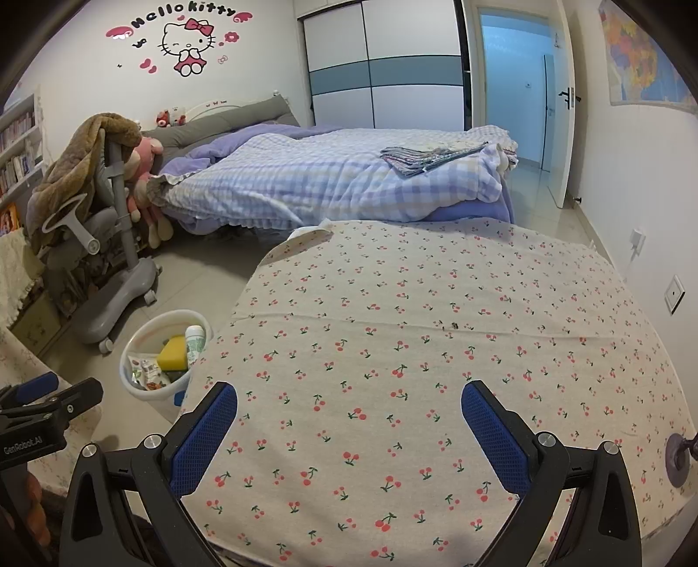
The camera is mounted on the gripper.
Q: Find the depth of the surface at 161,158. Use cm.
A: 119 cm from the camera.
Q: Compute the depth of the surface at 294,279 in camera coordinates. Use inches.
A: Somewhere near 17 in.
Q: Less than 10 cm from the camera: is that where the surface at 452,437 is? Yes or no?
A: No.
